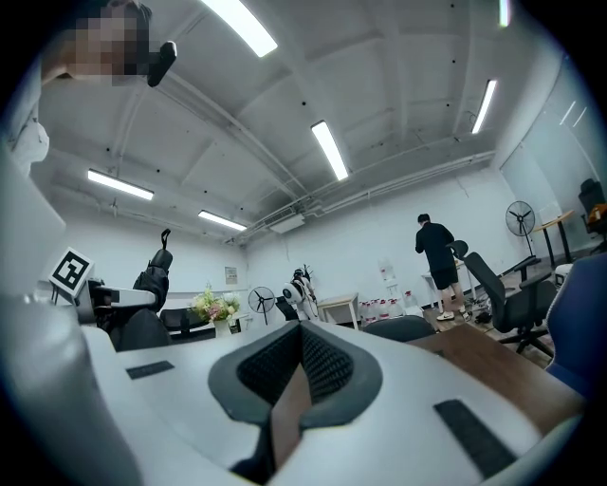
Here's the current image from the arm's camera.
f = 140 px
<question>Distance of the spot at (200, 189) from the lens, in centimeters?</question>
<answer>Around 256.2 centimeters</answer>
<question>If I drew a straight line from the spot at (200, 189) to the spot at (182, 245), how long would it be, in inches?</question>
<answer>Around 62.4 inches</answer>
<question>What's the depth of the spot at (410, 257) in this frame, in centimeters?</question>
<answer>Around 261.9 centimeters</answer>
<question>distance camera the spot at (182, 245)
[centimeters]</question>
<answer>Around 306.2 centimeters</answer>
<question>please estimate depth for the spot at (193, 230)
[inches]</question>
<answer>Around 121.3 inches</answer>
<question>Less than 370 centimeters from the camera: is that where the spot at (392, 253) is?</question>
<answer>Yes</answer>
